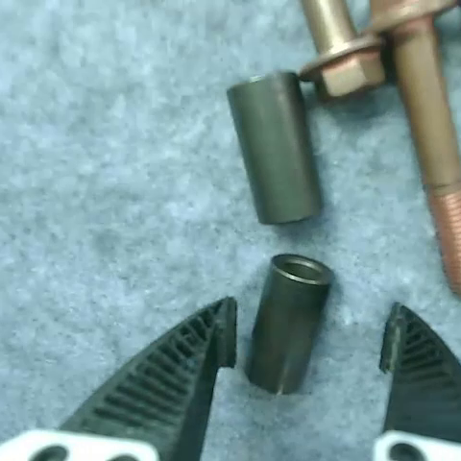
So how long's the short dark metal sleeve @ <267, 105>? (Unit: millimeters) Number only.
33
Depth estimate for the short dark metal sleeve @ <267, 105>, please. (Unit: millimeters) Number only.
96
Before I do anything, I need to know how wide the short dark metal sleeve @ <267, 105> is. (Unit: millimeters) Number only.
16
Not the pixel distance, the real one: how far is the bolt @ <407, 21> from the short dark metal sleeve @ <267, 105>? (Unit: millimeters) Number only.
33
